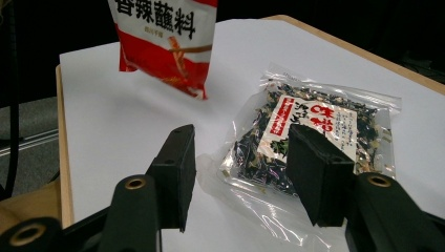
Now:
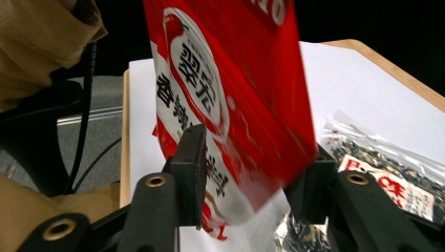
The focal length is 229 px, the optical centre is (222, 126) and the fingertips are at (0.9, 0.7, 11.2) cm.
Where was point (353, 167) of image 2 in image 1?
[288, 102]
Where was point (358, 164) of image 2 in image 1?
[292, 99]
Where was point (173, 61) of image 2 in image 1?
out of view
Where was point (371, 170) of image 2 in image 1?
[304, 102]
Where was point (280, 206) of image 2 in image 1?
[225, 143]
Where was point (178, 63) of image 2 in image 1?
out of view
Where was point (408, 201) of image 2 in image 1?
[337, 119]
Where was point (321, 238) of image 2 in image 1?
[266, 161]
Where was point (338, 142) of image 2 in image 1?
[274, 87]
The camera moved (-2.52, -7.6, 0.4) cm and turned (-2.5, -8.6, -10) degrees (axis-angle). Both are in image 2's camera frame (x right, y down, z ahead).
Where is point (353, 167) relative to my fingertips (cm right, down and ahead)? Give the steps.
Match in image 1: (288, 102)
Lens distortion: small
With the camera's turn undone = (288, 102) rotated by (2.5, 8.6, 10) degrees = (332, 106)
Disparity in y = 106 - 167 = -61 px
Pixels from centre = 106 - 126 = -20 px
Depth = (focal length * move down - pixels from centre * move ahead) / disparity = (229 * (-7.6) - (-20) * 0.4) / (-61) = (-1740.4 - (-8)) / (-61) = -1732.4 / (-61) = 28.4 cm
Right of the camera ≈ 16.4 cm
Down from the camera ≈ 5.2 cm
Offset = (right, down, depth) - fingertips = (16.4, 5.2, 28.4) - (0.9, 0.7, 11.2) = (15.5, 4.5, 17.2) cm
Between the fingers? no
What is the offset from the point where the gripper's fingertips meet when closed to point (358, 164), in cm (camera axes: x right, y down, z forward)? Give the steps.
Match in image 1: (292, 99)
Lens distortion: small
With the camera's turn undone = (292, 99) rotated by (2.5, 8.6, 10) degrees = (337, 103)
Disparity in y = 103 - 164 = -61 px
Pixels from centre = 103 - 126 = -23 px
Depth = (focal length * move down - pixels from centre * move ahead) / disparity = (229 * (-7.6) - (-23) * 0.4) / (-61) = (-1740.4 - (-9.2)) / (-61) = -1731.2 / (-61) = 28.4 cm
Right of the camera ≈ 17.0 cm
Down from the camera ≈ 4.8 cm
Offset = (right, down, depth) - fingertips = (17.0, 4.8, 28.4) - (0.9, 0.7, 11.2) = (16.1, 4.1, 17.2) cm
Between the fingers? no
